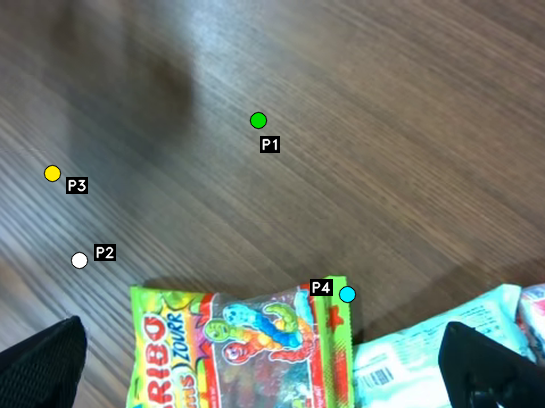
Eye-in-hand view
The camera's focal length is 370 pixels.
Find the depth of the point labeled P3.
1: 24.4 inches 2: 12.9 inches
2: 12.9 inches
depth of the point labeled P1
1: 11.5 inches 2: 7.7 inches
1: 11.5 inches
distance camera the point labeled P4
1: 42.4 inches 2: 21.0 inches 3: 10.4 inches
3: 10.4 inches
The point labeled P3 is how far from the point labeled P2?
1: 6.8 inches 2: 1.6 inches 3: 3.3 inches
3: 3.3 inches
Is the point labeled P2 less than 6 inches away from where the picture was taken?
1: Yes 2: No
2: No
